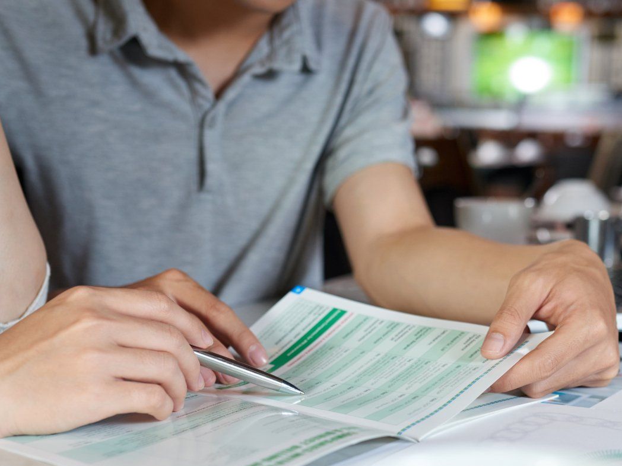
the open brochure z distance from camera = 73.3 cm
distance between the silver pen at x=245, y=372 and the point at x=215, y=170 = 40.1 cm
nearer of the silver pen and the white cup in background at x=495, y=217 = The silver pen
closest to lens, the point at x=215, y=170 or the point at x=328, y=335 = The point at x=328, y=335
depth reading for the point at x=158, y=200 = 113.4 cm
